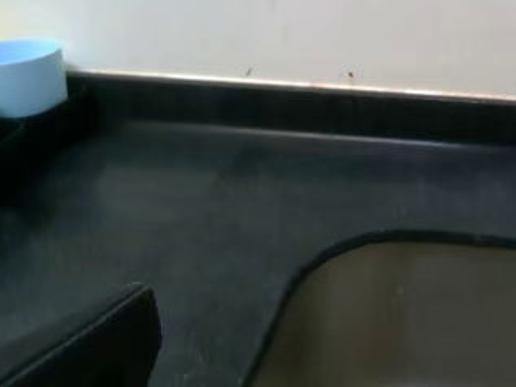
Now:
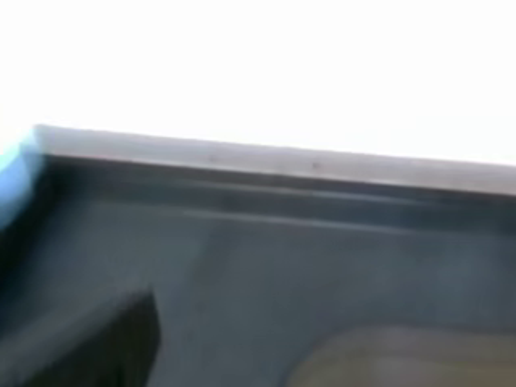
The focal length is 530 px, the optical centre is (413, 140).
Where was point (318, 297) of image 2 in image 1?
[351, 186]
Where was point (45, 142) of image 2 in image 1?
[90, 64]
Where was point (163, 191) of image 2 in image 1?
[198, 112]
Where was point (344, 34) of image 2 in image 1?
out of view
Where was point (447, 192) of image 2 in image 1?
[484, 103]
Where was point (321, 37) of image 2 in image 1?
out of view
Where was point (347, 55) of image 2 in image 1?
out of view
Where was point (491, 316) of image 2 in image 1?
out of view
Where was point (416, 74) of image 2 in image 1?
out of view
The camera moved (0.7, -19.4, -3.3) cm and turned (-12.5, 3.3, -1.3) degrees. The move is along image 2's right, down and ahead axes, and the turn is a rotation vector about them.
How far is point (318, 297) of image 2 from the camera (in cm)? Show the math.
Match in image 1: (351, 186)
Lens distortion: small
Corrected for the turn = (351, 186) rotated by (12.5, -3.3, 1.3) degrees = (320, 68)
Shift in y = 68 − 297 = -229 px
Pixels from centre = 68 − 140 = -72 px
Depth = (focal length × move down − pixels from centre × move ahead) / shift = (530 × (-19.4) − (-72) × (-3.3)) / (-229) = (-10282 − 237.6) / (-229) = -10519.6 / (-229) = 45.9 cm
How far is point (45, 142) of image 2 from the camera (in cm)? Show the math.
Match in image 1: (90, 64)
Lens distortion: small
Corrected for the turn = (90, 64) rotated by (12.5, -3.3, 1.3) degrees = (28, -74)
Shift in y = -74 − 142 = -216 px
Pixels from centre = -74 − 140 = -214 px
Depth = (focal length × move down − pixels from centre × move ahead) / shift = (530 × (-19.4) − (-214) × (-3.3)) / (-216) = (-10282 − 706.2) / (-216) = -10988.2 / (-216) = 50.9 cm
